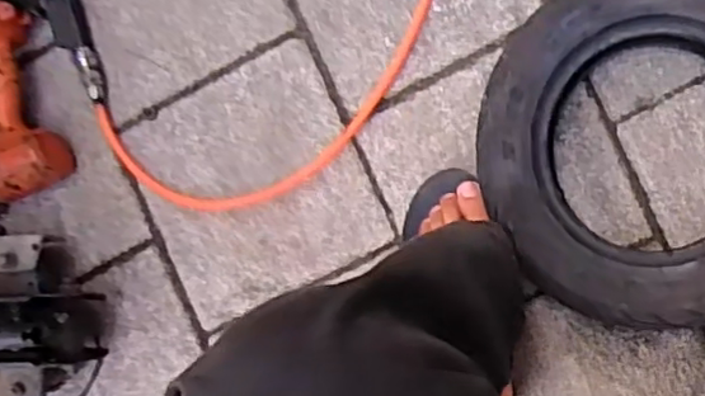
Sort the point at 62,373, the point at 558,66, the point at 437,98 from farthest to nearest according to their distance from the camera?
the point at 62,373, the point at 437,98, the point at 558,66

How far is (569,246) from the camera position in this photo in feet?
2.156

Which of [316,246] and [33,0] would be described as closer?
[316,246]

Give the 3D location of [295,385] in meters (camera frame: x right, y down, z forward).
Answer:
(-0.020, 0.073, 0.302)

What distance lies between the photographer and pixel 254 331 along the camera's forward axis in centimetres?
34.0

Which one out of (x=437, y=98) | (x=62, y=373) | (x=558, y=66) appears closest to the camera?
(x=558, y=66)

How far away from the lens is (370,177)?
0.825 m

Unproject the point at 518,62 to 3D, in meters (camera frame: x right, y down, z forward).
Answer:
(0.153, -0.123, 0.691)

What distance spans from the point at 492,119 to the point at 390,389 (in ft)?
1.410

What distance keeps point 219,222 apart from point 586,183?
398 millimetres

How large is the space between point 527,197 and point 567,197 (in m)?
0.079

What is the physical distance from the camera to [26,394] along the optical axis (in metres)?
0.900

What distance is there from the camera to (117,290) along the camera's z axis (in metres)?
0.929

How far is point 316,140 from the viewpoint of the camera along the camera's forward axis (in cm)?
84.9

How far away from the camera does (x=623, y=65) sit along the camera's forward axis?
72.9 centimetres

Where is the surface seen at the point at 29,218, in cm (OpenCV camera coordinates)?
(-34.8, 2.9, 97.4)

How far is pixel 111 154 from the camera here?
3.070ft

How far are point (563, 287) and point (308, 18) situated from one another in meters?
0.398

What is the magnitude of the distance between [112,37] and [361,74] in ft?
0.934

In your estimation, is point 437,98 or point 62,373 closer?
point 437,98

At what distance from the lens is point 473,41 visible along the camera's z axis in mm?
790

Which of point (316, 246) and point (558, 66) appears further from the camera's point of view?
point (316, 246)

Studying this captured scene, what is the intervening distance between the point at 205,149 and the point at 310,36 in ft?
0.552
